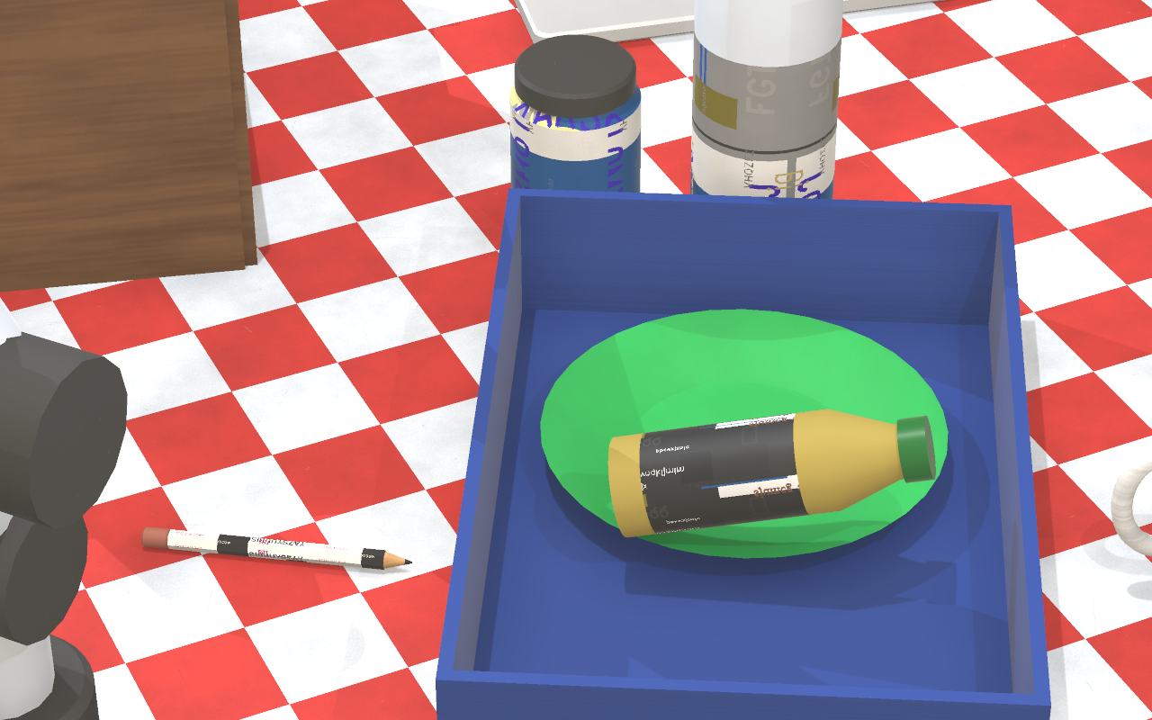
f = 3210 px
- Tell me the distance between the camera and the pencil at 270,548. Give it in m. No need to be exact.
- approximately 1.5 metres
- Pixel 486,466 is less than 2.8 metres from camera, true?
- yes
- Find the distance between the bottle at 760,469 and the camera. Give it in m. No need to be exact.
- approximately 1.5 metres
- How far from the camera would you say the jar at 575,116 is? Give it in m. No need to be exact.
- approximately 1.7 metres
